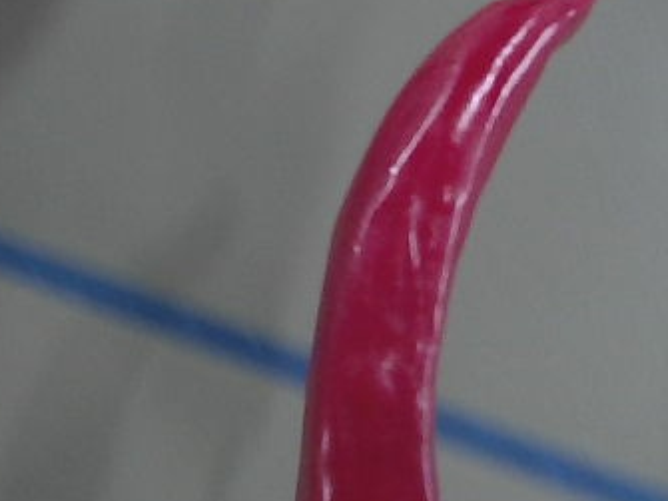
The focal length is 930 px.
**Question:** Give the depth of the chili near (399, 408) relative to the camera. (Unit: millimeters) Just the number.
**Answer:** 130

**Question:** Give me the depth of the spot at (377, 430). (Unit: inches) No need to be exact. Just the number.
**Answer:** 5

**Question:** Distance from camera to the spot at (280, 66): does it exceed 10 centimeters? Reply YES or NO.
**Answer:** YES.

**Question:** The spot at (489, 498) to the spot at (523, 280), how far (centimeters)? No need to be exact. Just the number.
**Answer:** 7

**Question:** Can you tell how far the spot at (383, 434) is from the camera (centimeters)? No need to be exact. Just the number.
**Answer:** 13

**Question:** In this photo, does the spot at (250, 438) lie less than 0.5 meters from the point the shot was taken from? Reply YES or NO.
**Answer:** YES.

